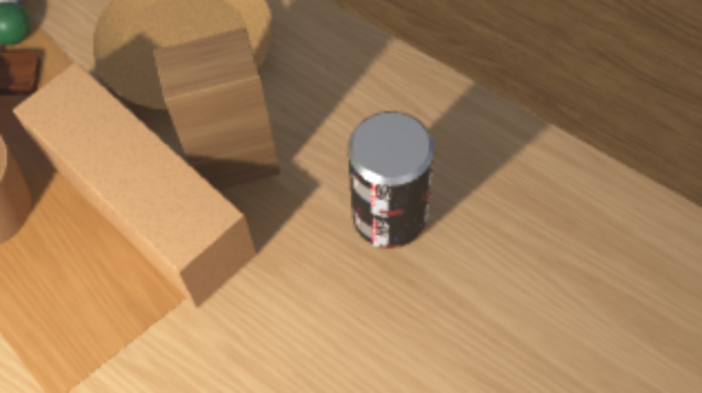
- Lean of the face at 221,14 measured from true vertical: 89°
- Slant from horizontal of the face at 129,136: 0°
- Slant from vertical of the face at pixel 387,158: 90°
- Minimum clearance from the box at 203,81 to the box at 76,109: 0.006 metres
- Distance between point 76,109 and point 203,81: 0.146 metres
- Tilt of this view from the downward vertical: 28°
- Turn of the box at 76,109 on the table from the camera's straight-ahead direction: 42°
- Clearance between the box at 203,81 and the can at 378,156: 0.075 metres
